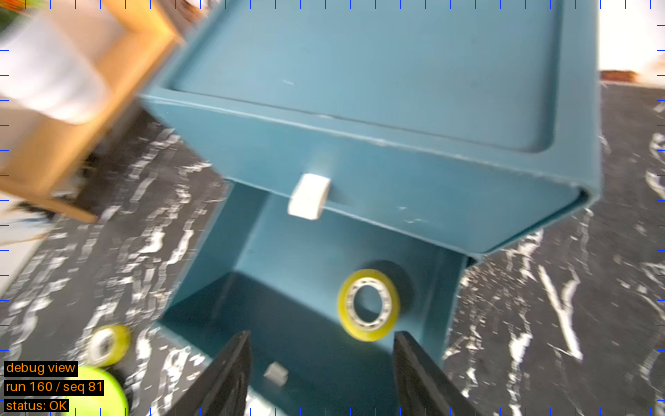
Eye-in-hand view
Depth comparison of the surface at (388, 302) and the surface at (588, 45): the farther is the surface at (388, 302).
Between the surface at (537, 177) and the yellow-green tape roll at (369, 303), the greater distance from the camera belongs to the yellow-green tape roll at (369, 303).
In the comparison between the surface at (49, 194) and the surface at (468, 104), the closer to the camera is the surface at (468, 104).
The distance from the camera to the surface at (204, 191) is 385 mm.
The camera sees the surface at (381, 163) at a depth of 92 mm.
